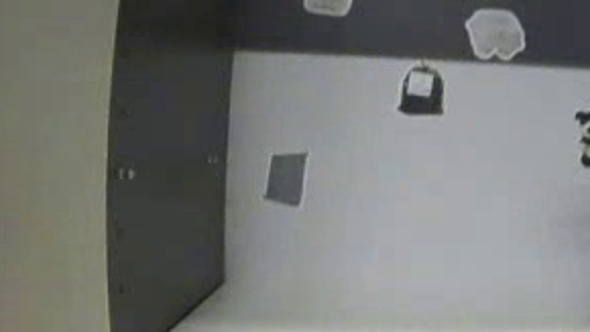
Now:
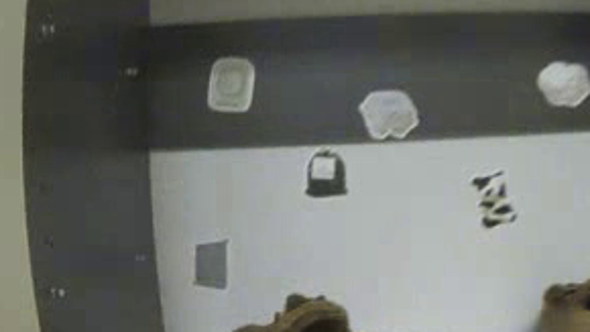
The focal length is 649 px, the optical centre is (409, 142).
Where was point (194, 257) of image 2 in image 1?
[268, 169]
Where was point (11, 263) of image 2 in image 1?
[84, 119]
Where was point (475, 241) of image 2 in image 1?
[571, 179]
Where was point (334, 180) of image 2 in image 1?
[430, 98]
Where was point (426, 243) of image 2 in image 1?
[520, 176]
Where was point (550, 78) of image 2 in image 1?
out of view
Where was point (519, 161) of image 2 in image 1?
out of view
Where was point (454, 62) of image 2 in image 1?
out of view
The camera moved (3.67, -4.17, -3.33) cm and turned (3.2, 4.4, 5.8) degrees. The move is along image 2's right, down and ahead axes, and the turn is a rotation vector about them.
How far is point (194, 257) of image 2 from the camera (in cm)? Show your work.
In image 1: (268, 169)
Lens distortion: too large to triangulate
Depth ~ 50.3 cm
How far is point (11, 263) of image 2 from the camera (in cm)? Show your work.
In image 1: (84, 119)
Lens distortion: too large to triangulate
Depth ~ 22.3 cm
